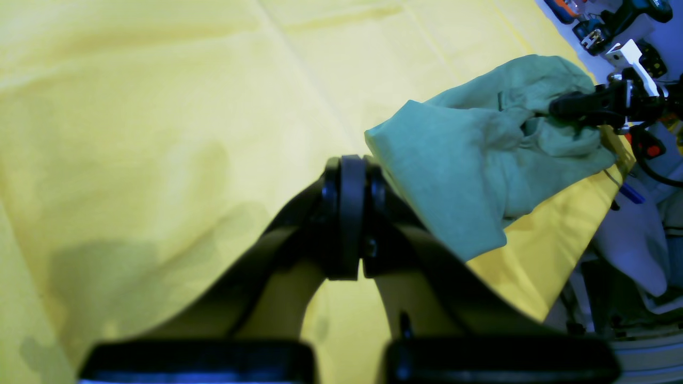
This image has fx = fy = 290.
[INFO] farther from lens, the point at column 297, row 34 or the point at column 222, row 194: the point at column 297, row 34
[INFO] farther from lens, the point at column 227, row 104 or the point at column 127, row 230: the point at column 227, row 104
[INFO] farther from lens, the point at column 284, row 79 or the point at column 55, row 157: the point at column 284, row 79
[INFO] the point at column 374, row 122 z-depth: 29.0 cm
